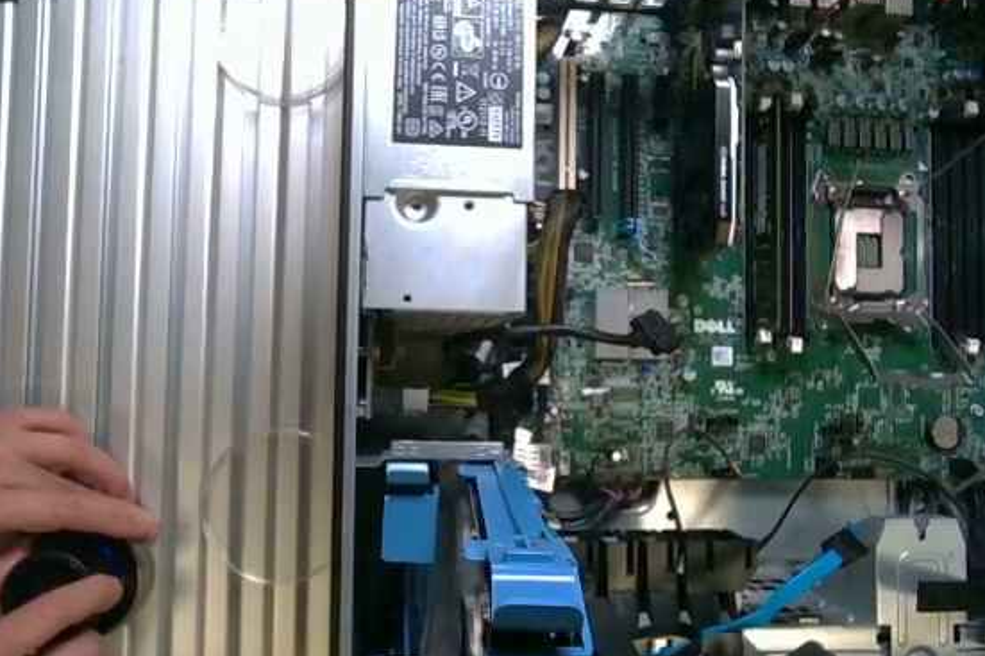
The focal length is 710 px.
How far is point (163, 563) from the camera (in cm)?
42.1
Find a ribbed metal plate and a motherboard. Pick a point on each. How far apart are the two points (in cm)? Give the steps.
Ribbed metal plate: at (138, 265), depth ≈ 42.6 cm
Motherboard: at (833, 310), depth ≈ 43.5 cm
Difference across the image ≈ 42.9 cm
Depth difference = 43.5 - 42.6 = 0.9 cm
Total distance = sqrt(difference across the image^2 + depth difference^2) = sqrt(42.9^2 + 0.9^2) = 42.9 cm
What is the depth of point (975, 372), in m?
0.444
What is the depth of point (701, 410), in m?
0.429
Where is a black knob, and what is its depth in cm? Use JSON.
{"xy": [63, 556], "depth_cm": 37.0}
